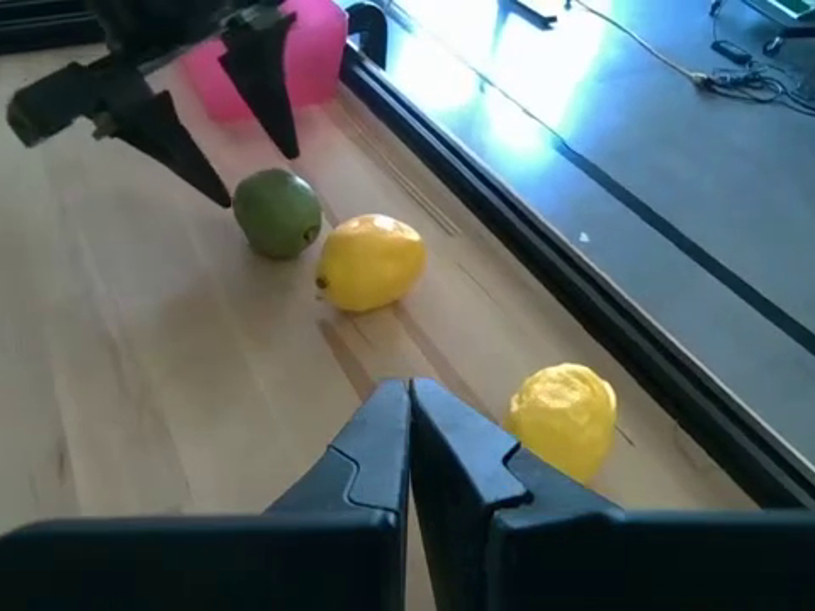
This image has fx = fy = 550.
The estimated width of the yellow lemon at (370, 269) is 53 mm.
